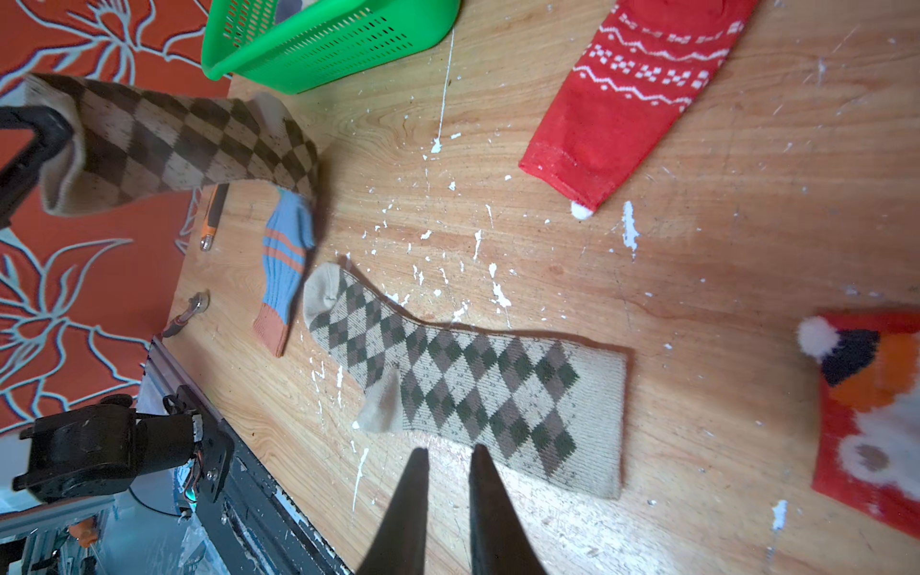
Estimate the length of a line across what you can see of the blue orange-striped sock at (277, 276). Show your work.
Real size ≈ 17.9 cm
Opposite edges: (259, 339), (301, 196)
Apparent size = √((301 − 259)² + (339 − 196)²) = 149 px
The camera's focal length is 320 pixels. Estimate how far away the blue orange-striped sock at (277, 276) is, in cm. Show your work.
Depth = focal length × real size / apparent size = 320 × 17.9 / 149 = 38.4 cm
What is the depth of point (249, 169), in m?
0.29
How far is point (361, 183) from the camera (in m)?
0.34
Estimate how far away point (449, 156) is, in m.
0.28
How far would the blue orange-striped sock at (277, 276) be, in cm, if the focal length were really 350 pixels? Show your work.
Depth = focal length × real size / apparent size = 350 × 17.9 / 149 = 42.0 cm
